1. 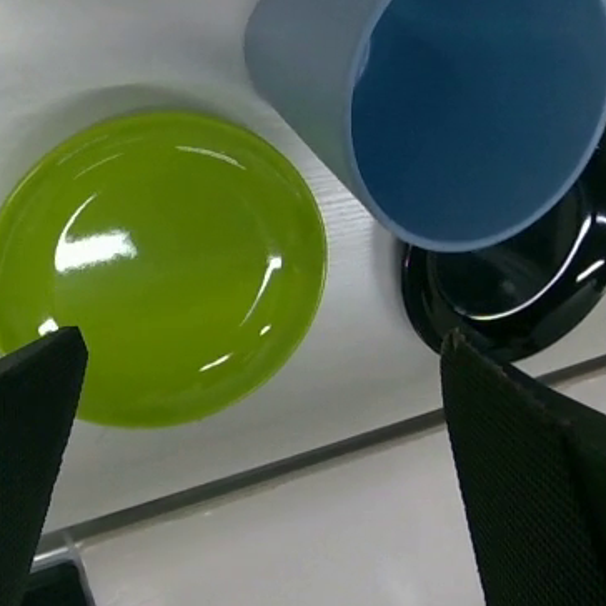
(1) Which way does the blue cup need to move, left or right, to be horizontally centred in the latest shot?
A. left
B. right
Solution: A.
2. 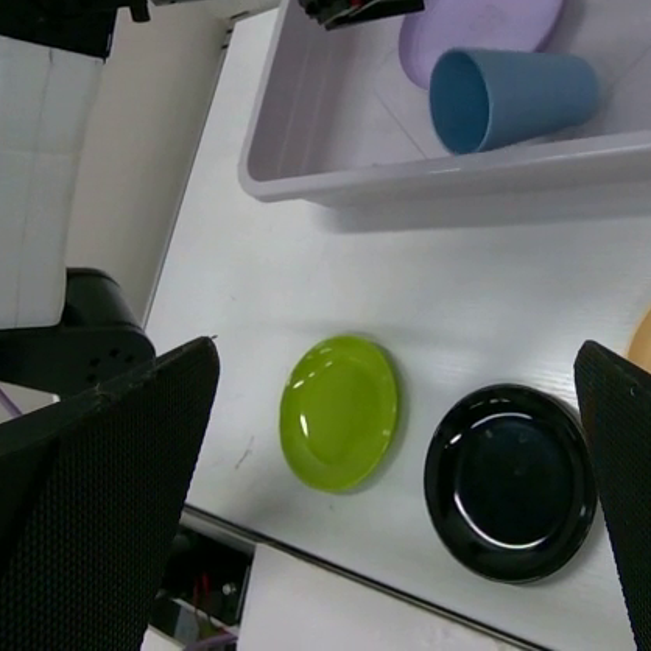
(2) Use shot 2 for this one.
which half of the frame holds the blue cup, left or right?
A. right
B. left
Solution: A.
